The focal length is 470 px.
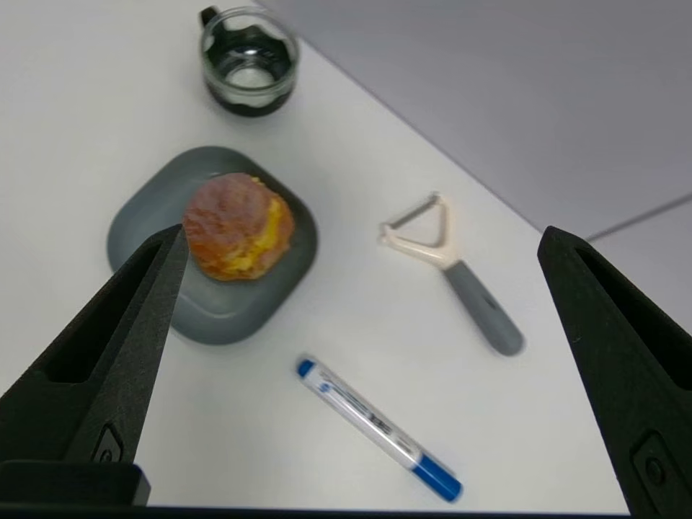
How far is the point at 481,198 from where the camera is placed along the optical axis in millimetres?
426

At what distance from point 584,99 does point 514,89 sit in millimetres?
47

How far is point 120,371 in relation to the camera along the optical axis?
0.076 metres

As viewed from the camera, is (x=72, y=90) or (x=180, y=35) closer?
(x=72, y=90)

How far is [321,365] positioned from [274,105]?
0.215m

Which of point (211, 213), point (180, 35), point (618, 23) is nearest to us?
point (618, 23)

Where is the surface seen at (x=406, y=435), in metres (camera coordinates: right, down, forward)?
(0.045, 0.131, 0.349)

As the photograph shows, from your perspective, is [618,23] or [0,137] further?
[0,137]

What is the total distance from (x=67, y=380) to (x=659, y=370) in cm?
9.8

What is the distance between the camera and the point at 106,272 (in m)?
0.339

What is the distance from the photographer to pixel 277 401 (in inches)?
13.42

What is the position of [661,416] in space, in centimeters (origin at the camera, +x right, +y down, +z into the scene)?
(4.9, 2.5, 7.5)

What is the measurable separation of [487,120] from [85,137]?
0.316 meters

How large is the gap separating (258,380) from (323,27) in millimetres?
299

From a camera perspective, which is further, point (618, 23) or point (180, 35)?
point (180, 35)

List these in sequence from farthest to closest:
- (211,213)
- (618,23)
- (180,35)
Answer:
(180,35) > (211,213) > (618,23)

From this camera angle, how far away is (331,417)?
13.64 inches

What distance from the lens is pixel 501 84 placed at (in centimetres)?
32.9

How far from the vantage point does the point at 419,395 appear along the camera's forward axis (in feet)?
1.201

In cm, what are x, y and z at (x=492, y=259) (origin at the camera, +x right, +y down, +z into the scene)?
(12.7, 0.0, 41.4)

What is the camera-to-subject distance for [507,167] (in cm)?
38.8

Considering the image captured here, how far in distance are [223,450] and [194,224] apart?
0.522 feet

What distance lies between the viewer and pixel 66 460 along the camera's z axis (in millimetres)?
59
